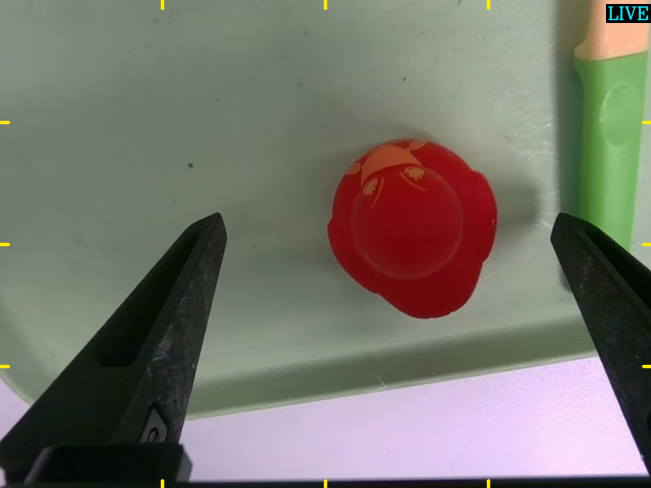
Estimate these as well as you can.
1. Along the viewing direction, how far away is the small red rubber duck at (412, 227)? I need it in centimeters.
10.0 centimeters
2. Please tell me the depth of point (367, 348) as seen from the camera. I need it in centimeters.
16.0 centimeters
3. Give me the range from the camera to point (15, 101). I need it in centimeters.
13.4 centimeters
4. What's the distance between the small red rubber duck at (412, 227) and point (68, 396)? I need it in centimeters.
7.3 centimeters
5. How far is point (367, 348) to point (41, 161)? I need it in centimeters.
12.4 centimeters
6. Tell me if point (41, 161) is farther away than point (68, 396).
yes
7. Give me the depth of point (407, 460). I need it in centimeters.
18.3 centimeters
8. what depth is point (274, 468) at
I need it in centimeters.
19.1 centimeters
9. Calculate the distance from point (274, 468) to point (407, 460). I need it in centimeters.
5.7 centimeters
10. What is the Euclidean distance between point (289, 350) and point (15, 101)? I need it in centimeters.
11.7 centimeters
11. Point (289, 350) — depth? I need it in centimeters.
16.3 centimeters
